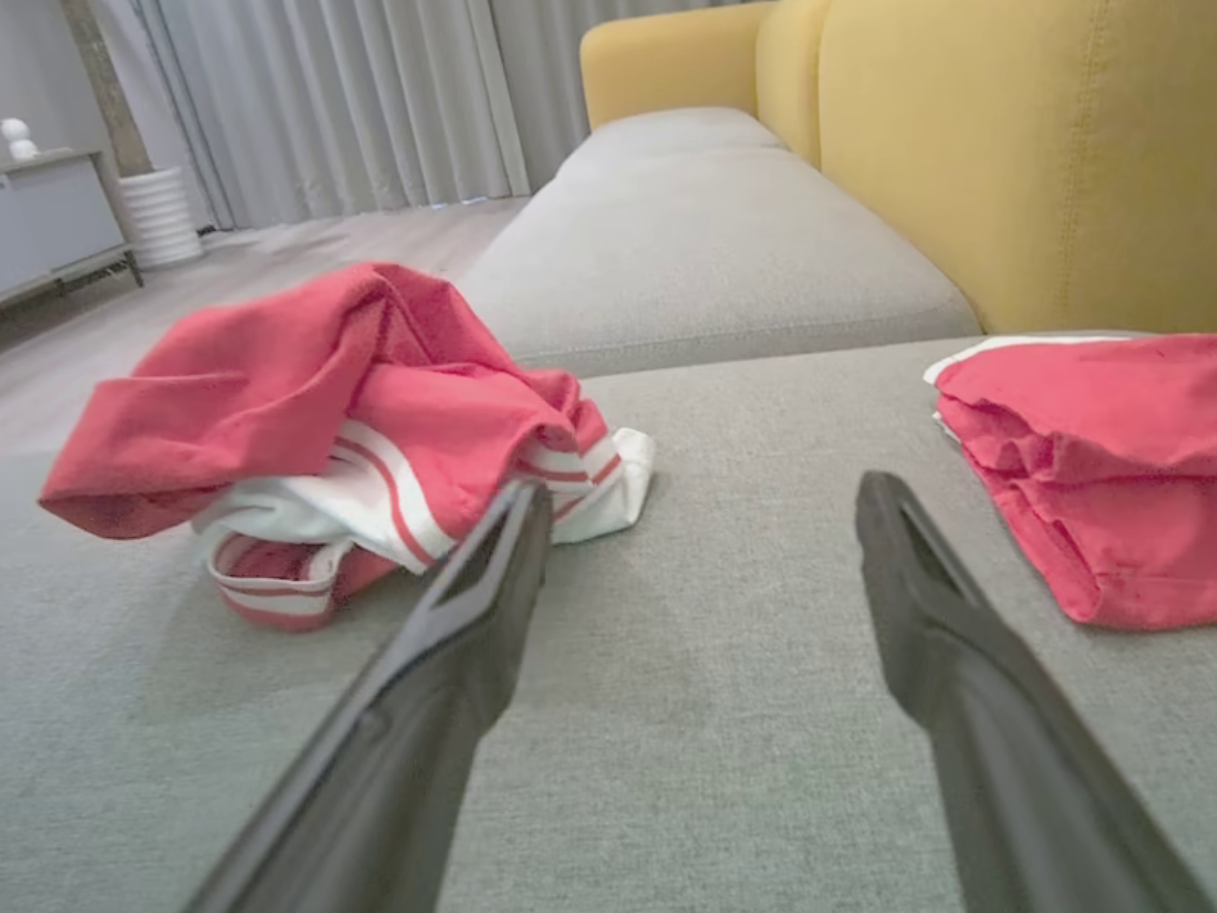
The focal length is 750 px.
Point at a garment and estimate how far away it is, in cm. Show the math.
Pixel: (321, 422)
Endpoints: (288, 291), (379, 576)
Apparent size = √((379 - 288)² + (576 - 291)²) = 299 px
True size ≈ 11.3 cm
Distance from the camera = focal length × true size / apparent size = 750 × 11.3 / 299 = 28.3 cm
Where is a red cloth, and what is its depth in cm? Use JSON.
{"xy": [1213, 491], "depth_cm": 26.4}
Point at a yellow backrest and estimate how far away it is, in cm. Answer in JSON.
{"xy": [1138, 60], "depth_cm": 53.7}
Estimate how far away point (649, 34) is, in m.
2.64
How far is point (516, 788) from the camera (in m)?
0.22
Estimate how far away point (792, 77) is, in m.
1.75
